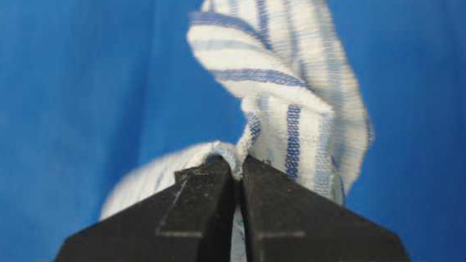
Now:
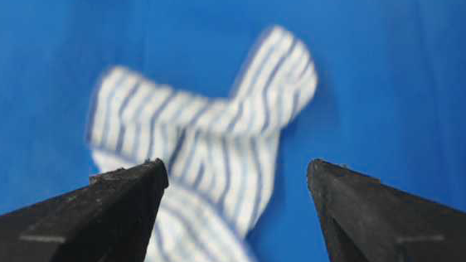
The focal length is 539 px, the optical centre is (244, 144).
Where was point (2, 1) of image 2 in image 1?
out of view
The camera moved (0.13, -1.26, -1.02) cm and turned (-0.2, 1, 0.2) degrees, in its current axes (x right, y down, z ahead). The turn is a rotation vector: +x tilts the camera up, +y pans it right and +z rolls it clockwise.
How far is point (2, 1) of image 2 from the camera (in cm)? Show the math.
Same point in image 1: out of view, so can't triangulate
Depth by eye: about 45.9 cm
